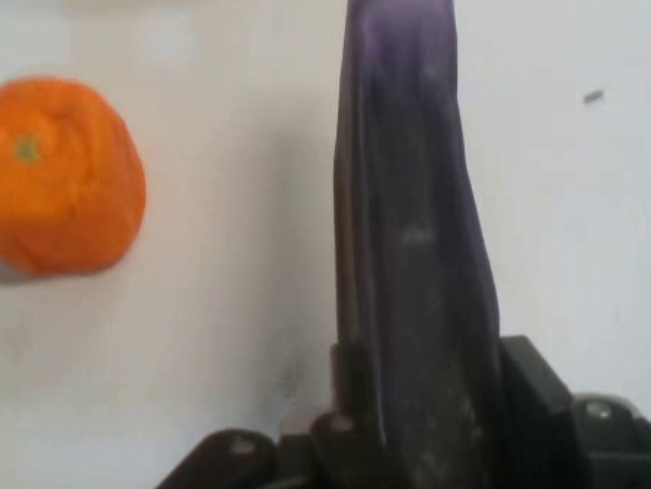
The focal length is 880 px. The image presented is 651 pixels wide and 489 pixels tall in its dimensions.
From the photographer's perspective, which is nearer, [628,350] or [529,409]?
[529,409]

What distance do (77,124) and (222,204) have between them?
6.6cm

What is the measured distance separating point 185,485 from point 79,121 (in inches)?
7.32

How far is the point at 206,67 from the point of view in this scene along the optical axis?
34.5 cm

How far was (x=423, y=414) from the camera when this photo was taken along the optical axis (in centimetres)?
16.6

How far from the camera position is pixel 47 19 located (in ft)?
1.140

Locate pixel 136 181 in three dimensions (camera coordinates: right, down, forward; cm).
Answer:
(-6.8, -2.3, 31.1)

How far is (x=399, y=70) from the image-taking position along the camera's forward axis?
183mm

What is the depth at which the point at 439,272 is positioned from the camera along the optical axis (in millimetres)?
175

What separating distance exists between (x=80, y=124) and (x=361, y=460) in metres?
0.193

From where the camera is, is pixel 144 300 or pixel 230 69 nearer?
pixel 144 300

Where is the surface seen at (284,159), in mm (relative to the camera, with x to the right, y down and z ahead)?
(-15, -32, 334)

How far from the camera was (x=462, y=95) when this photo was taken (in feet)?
1.141

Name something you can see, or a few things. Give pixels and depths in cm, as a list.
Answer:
- eggplant (412, 229): 17.6 cm
- orange fruit (54, 176): 27.4 cm

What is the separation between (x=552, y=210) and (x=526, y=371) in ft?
0.601

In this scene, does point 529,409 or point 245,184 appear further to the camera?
point 245,184

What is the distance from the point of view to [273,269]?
31.8 centimetres

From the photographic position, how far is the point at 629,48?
0.359m
